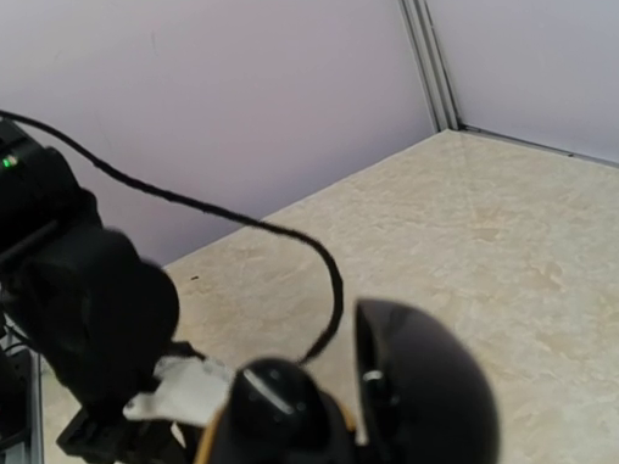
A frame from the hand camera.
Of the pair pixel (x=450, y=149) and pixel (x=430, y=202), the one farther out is pixel (x=450, y=149).
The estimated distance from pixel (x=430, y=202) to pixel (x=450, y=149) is 7.0 inches.
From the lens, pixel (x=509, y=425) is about 16.6 inches away.
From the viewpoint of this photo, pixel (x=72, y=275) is 11.6 inches away.
